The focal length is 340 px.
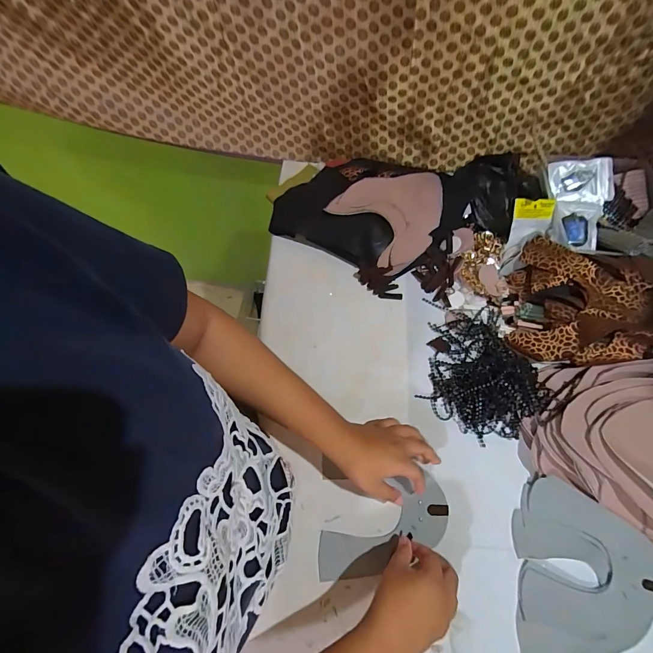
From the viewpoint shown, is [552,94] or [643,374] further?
[552,94]

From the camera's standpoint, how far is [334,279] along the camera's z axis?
0.548 m

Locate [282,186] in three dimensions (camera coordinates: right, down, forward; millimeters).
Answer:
(-77, -243, 595)

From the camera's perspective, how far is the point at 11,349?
137 mm

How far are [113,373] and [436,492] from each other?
420 millimetres

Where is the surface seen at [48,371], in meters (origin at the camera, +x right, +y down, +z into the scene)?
(-0.118, 0.019, 0.145)

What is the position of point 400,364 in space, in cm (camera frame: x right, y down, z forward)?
(11.1, 5.6, 51.1)

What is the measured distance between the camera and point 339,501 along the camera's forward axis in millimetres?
436

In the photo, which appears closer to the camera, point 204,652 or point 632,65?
point 204,652

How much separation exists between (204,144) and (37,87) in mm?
315

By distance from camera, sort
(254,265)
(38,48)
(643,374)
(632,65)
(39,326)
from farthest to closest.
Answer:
(254,265) → (38,48) → (632,65) → (643,374) → (39,326)

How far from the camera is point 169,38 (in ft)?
1.859

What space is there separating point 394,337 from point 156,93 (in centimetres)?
66.6

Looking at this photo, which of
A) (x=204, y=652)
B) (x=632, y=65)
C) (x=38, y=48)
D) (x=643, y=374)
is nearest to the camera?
(x=204, y=652)

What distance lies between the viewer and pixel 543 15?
0.481 metres

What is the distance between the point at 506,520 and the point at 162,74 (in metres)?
0.920

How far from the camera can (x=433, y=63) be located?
1.821ft

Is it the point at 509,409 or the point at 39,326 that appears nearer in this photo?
the point at 39,326

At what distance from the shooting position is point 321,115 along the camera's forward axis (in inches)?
26.30

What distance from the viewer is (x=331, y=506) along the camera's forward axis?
43.3cm

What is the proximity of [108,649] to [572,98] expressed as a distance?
842 millimetres

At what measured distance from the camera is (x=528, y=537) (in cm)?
42.9

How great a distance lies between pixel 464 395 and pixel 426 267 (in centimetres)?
21.3
